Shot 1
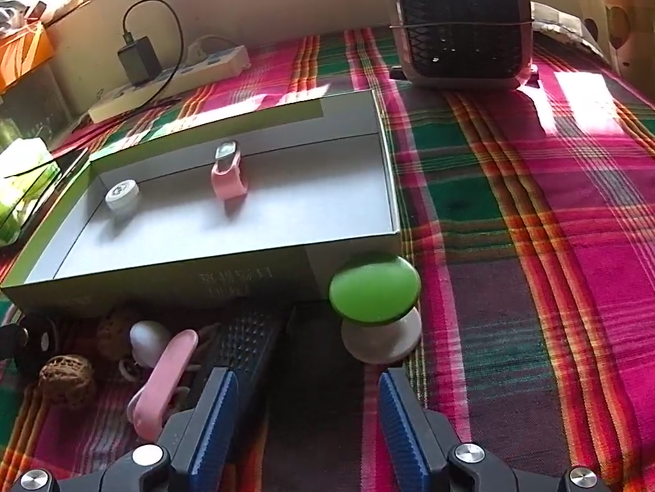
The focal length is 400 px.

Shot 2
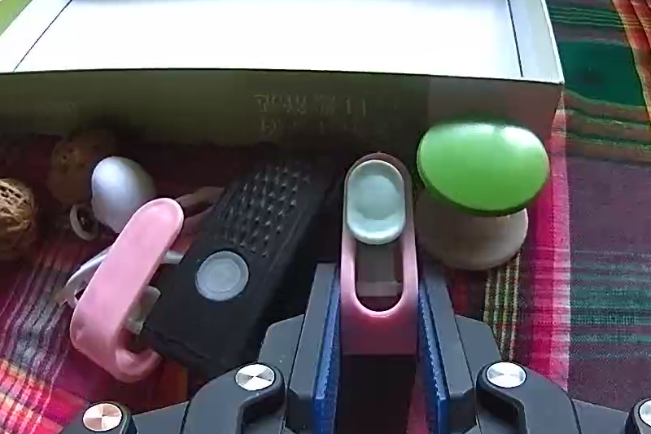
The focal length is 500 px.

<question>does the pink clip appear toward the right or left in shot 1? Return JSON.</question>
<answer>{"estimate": "left"}</answer>
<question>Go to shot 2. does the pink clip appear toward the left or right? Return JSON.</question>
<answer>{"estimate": "left"}</answer>
